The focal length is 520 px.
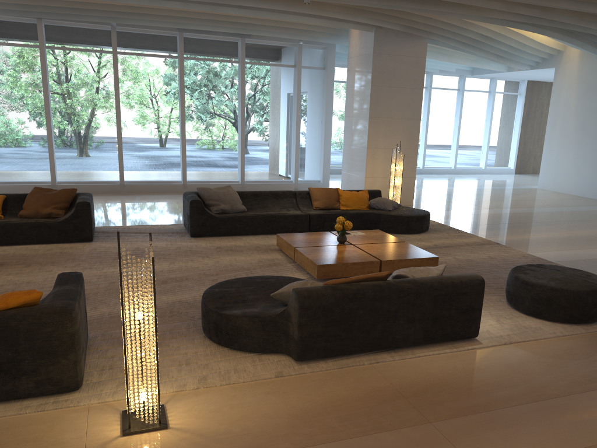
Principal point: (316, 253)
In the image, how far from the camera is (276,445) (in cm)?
295

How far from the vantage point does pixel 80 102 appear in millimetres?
11131

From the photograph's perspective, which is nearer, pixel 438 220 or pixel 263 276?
pixel 263 276

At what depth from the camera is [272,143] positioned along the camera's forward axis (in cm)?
1284

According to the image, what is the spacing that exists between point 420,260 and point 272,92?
25.5 ft

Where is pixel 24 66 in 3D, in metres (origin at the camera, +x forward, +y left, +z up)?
(10.61, 5.99, 3.84)

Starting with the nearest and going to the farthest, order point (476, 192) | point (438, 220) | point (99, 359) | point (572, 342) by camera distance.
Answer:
point (99, 359), point (572, 342), point (438, 220), point (476, 192)

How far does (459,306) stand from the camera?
428cm

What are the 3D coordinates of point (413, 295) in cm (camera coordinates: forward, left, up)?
(409, -77, -33)

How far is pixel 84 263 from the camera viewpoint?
6.22m

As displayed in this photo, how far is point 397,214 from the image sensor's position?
8.54 m

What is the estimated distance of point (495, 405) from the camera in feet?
11.4

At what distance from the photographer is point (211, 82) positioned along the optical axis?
12.0 meters

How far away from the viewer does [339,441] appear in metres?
3.02

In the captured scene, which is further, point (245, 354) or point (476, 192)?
point (476, 192)

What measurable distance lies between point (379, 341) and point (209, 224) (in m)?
4.35

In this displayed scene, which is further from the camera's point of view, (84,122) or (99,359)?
(84,122)

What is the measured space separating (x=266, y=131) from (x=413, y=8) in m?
5.38

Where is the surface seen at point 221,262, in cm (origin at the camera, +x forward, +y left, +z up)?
(651, 119, -10)

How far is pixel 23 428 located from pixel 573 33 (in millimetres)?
11544

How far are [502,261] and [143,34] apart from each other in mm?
8959

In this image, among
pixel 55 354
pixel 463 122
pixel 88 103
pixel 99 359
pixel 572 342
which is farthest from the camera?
pixel 463 122

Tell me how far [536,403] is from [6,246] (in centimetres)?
660
